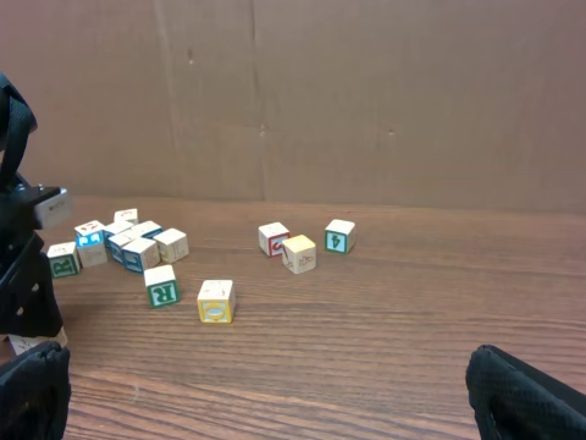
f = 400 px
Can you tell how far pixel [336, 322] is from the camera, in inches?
14.9 inches
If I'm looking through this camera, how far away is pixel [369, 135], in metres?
0.576 metres
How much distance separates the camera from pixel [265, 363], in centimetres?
33.5 centimetres
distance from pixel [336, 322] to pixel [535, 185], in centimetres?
38.4 centimetres
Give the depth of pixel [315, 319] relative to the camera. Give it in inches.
15.1 inches
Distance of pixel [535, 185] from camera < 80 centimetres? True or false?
True
